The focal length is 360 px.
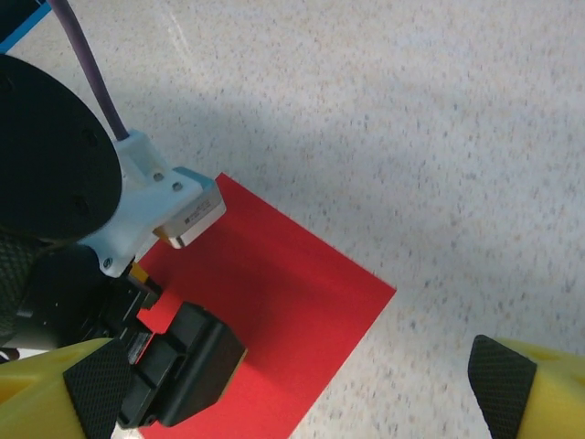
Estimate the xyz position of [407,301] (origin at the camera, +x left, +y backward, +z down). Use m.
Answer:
(-0.081, -0.254, 0.056)

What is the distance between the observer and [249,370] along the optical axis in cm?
25.8

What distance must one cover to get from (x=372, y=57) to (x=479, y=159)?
0.529 ft

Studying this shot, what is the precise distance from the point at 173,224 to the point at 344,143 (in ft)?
0.61

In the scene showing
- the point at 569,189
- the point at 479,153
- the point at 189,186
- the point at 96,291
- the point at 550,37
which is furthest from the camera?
the point at 550,37

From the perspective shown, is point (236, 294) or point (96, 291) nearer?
point (96, 291)

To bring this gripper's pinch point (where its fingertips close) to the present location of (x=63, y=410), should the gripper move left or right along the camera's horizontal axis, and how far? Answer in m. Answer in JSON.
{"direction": "left", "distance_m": 0.047}

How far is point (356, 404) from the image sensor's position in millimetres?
233

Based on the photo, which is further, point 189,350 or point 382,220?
point 382,220

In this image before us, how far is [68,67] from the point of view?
1.659 ft

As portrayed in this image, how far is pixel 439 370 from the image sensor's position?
230mm

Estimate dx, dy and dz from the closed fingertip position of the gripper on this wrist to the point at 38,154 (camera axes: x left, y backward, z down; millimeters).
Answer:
(74, -8, -54)

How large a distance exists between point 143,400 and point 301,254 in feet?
0.51

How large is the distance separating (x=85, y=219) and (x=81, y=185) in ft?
0.04

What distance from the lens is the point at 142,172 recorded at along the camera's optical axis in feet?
0.72

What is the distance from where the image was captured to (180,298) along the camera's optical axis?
0.30 m

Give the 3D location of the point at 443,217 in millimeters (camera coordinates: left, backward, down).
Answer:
(-116, -275, -5)

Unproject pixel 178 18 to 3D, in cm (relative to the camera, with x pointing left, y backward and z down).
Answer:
(16.0, -49.3, -28.4)

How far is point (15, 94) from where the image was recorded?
10.0 centimetres

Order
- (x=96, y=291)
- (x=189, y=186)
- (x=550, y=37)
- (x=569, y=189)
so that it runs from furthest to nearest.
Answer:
(x=550, y=37) → (x=569, y=189) → (x=189, y=186) → (x=96, y=291)

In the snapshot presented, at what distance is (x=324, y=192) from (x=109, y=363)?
0.24 meters

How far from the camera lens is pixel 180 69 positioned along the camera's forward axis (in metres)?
0.44

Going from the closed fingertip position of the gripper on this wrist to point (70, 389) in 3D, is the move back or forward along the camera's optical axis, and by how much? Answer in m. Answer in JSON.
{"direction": "back", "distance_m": 0.021}

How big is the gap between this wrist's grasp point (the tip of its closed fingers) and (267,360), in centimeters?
17.9

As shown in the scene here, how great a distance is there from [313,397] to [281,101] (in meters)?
0.28

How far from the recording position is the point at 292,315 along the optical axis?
26.9cm

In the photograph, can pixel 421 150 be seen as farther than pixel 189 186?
Yes
